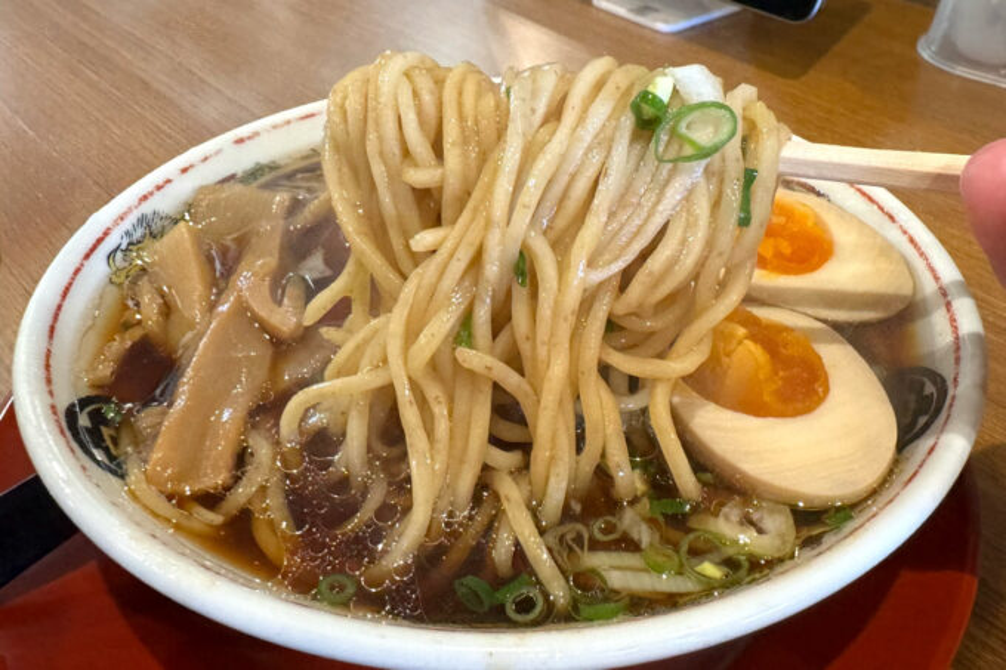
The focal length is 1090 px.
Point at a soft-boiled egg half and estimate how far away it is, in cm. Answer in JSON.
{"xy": [787, 410], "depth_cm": 25.5}
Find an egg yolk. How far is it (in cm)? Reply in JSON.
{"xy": [761, 369], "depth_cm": 26.0}
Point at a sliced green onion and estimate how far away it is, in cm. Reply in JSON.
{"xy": [691, 136], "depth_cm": 22.8}
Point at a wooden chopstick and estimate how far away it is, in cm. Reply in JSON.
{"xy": [872, 166], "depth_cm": 23.6}
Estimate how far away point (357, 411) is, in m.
0.253
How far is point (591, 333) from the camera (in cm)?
24.1
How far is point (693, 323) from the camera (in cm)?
24.6
